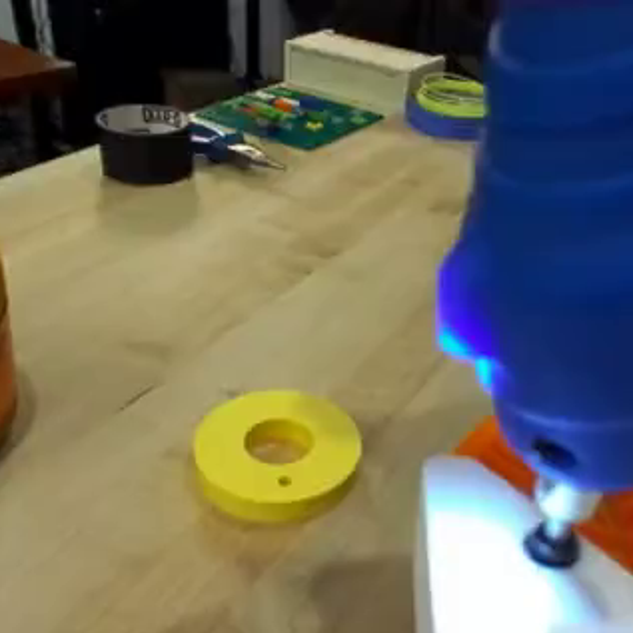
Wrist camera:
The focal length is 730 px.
Width-wise, the black tape roll at pixel column 144, row 142 comes in at 0.081m.
Seen from the camera, the black tape roll at pixel column 144, row 142 lies at a depth of 0.652m.
